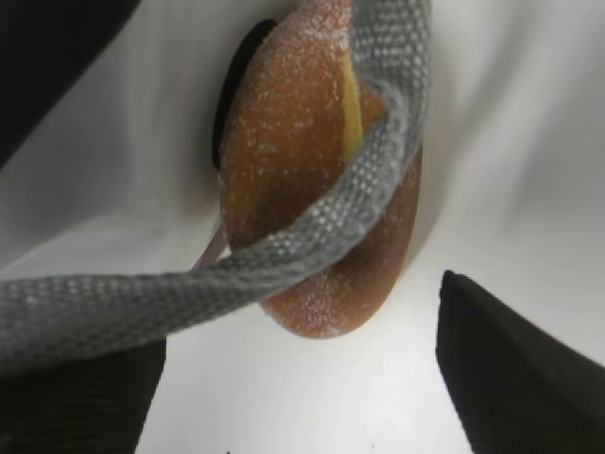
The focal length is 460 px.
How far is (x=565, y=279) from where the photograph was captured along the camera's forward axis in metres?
0.161

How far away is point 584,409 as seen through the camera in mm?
65

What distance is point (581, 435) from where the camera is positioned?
0.205 ft

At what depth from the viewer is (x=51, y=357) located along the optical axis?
7.8 cm

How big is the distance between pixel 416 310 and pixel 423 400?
3.4 cm

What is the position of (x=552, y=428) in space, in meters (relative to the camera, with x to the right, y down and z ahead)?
(0.037, 0.033, 0.070)

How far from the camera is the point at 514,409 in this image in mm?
82

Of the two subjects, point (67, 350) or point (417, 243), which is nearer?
point (67, 350)

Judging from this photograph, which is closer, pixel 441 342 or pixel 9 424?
pixel 9 424

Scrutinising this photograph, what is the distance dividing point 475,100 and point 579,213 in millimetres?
53

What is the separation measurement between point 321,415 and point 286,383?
0.020 meters

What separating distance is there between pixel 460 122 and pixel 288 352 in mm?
120

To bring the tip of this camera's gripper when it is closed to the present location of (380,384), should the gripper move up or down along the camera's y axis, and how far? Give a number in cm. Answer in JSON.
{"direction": "down", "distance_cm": 4.5}

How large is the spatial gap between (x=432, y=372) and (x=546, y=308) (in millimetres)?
48

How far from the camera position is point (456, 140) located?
174 millimetres

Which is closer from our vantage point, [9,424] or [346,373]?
[9,424]

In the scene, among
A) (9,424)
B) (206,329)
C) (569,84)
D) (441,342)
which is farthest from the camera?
(206,329)

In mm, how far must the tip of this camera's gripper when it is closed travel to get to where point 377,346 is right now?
80

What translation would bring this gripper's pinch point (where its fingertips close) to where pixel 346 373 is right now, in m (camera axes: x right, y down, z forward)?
(0.019, 0.043, 0.073)

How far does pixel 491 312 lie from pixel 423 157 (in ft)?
0.307

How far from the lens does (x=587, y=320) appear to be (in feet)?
0.518

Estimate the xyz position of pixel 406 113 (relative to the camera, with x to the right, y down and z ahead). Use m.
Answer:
(0.022, -0.020, 0.098)

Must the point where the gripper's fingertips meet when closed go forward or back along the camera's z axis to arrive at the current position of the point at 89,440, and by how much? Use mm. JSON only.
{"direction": "back", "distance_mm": 41}

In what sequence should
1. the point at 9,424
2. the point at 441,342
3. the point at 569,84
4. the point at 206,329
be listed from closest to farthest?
1. the point at 9,424
2. the point at 441,342
3. the point at 569,84
4. the point at 206,329

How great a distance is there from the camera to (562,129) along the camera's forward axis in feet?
0.526

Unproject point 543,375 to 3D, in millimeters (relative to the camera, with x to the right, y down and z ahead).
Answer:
(38, 26, 74)

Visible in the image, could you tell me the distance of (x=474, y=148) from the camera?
0.172 metres
